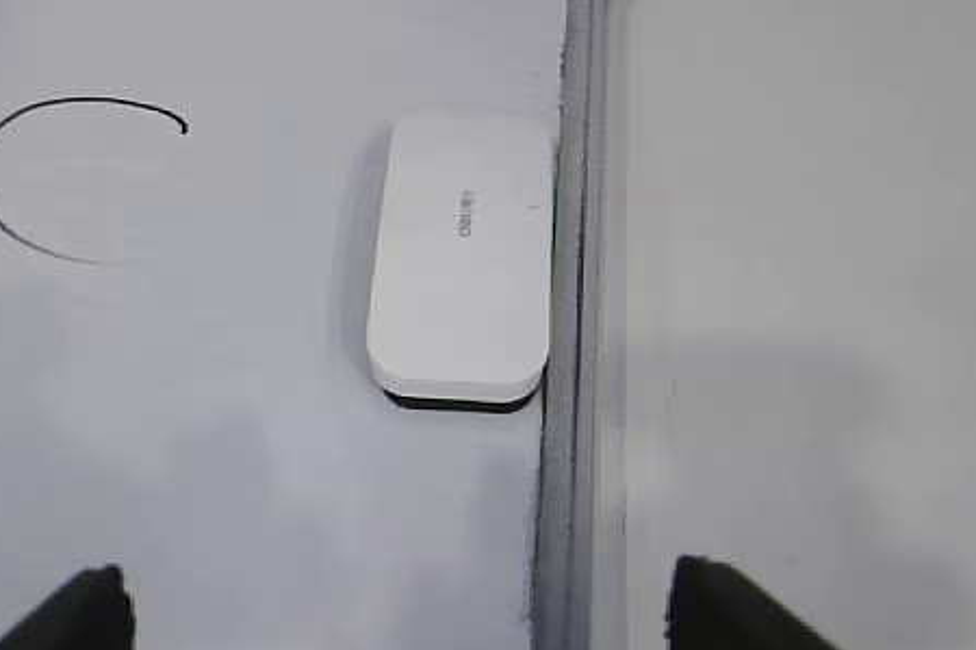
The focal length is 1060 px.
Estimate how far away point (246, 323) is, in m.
0.389
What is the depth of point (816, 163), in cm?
44.2
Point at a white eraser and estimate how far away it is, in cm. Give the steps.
Position in the image: (463, 252)
Edge pixels: (373, 260), (551, 266)
Size in pixels = √((551 − 373)² + (266 − 260)²) = 178 px
Real size ≈ 6.4 cm
Distance from the camera = focal length × real size / size in pixels = 1060 × 6.4 / 178 = 38.1 cm
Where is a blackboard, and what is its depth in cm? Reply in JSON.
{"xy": [582, 191], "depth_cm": 42.9}
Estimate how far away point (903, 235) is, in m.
0.418
